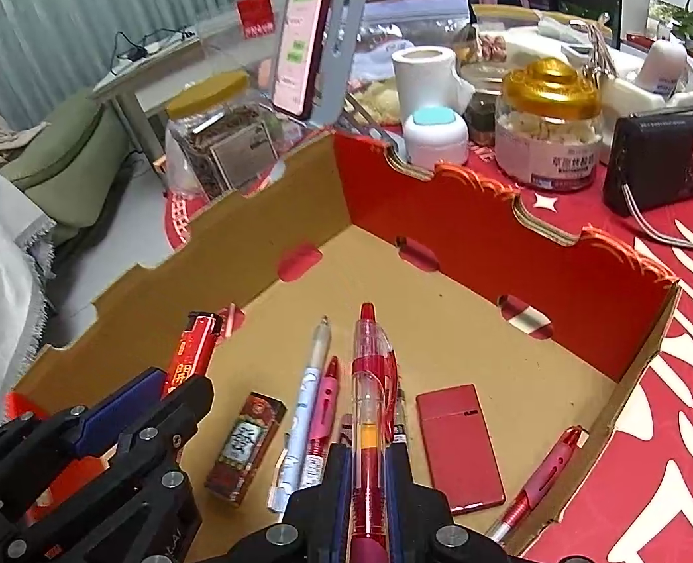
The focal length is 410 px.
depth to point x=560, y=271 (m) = 0.195
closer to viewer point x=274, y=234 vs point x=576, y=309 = point x=576, y=309
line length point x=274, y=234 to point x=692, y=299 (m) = 0.321
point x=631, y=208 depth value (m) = 0.268
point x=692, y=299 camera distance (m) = 0.226
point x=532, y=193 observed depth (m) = 0.336
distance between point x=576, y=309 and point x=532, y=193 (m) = 0.172
